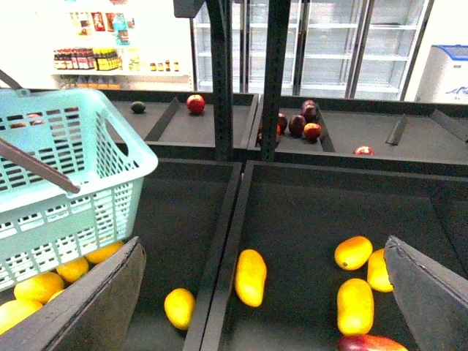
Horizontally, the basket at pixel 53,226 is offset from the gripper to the left.
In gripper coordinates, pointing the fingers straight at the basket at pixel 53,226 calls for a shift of 26 centimetres left and 19 centimetres down.
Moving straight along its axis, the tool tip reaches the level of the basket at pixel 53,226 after 24 centimetres.
